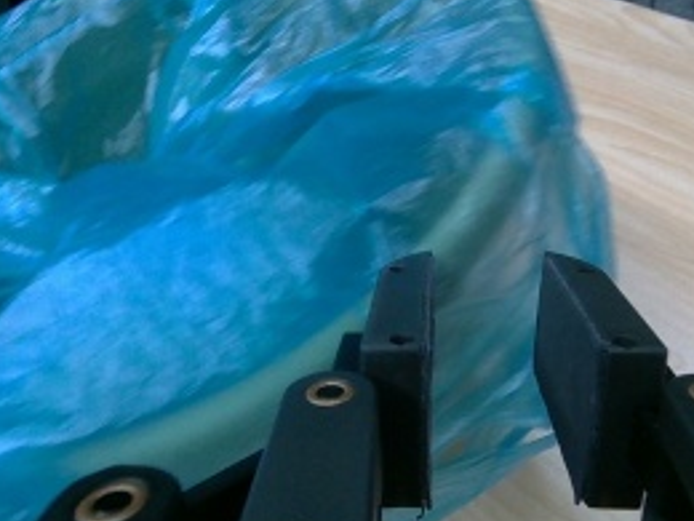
**Question:** Any idea how far point (604, 463) is from point (628, 84) (inches)? Roughly is fine. Answer in JSON.
**Answer:** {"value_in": 16}

**Question:** Is point (604, 463) or point (609, 46) the nearer one? Answer in JSON.
**Answer:** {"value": "point (604, 463)"}

**Question:** Guess how far point (535, 503) is from the lens. [inches] Roughly is fine. Answer in JSON.
**Answer:** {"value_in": 10}

**Question:** Distance from camera: which is greater, point (599, 431) or point (577, 60)? Answer in JSON.
**Answer:** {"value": "point (577, 60)"}

**Question:** From this vantage point, how far off is point (628, 84) (inches)? Roughly is fine. Answer in JSON.
**Answer:** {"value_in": 16}

**Question:** Estimate depth: point (628, 487). [inches] Roughly is fine. Answer in JSON.
**Answer:** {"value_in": 3}

